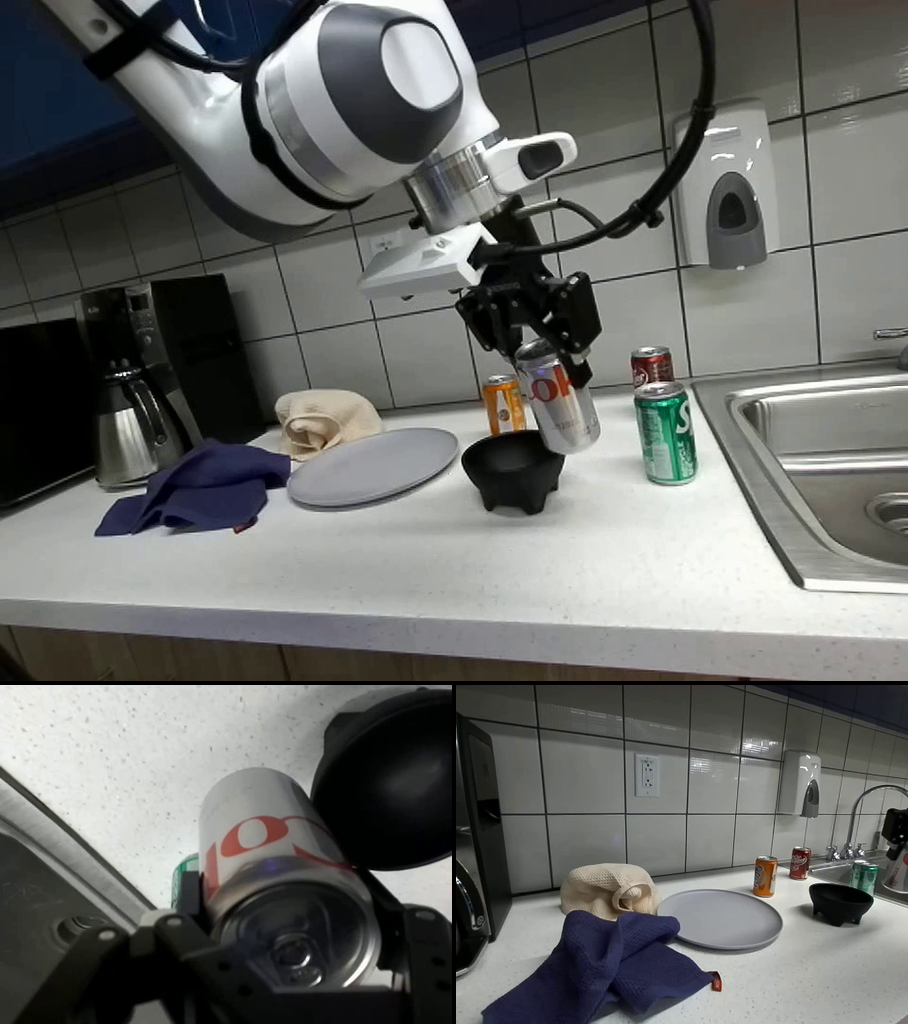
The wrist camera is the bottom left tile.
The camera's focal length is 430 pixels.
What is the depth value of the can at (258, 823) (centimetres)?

Depth: 16 cm.

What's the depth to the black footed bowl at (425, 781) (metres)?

0.31 m from the camera.

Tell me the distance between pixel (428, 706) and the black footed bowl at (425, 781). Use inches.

Estimated: 4 in.

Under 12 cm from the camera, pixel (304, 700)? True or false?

False

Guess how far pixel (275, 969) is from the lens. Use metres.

Its depth is about 0.14 m.

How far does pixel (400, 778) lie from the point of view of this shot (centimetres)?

Around 31 cm.

